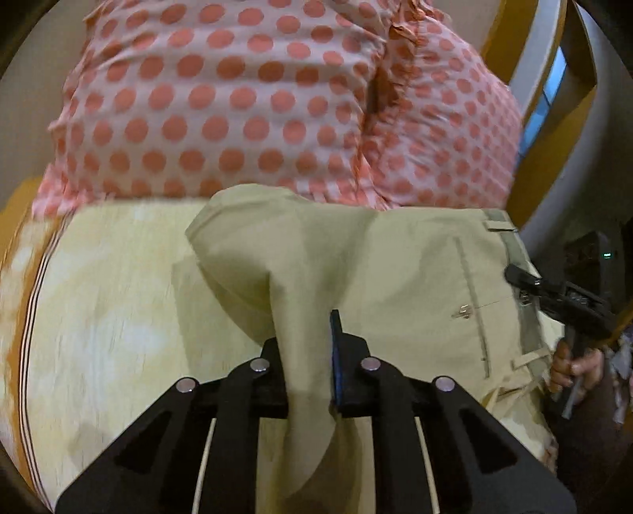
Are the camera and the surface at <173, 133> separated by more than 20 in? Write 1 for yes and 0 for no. 0
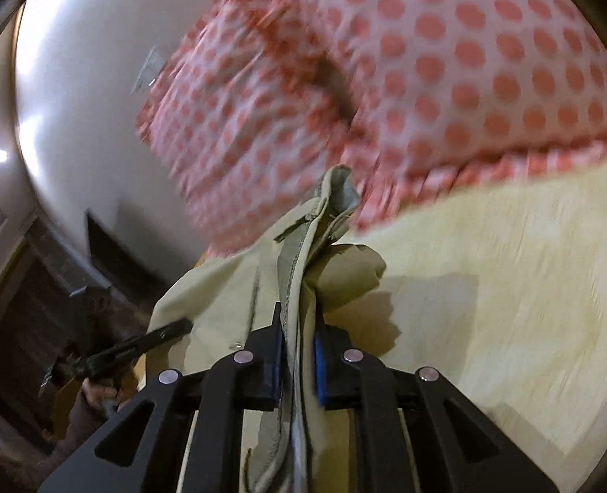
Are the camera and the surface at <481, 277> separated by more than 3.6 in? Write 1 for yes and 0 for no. 1
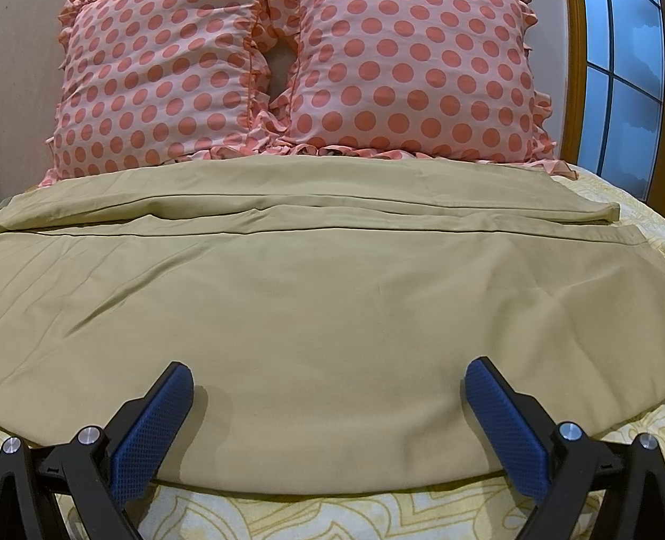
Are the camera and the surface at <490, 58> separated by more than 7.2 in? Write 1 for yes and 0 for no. 1
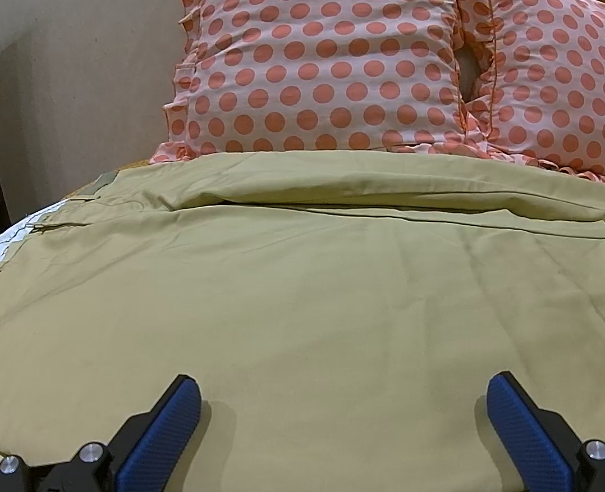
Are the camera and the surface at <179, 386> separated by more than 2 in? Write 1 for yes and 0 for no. 1
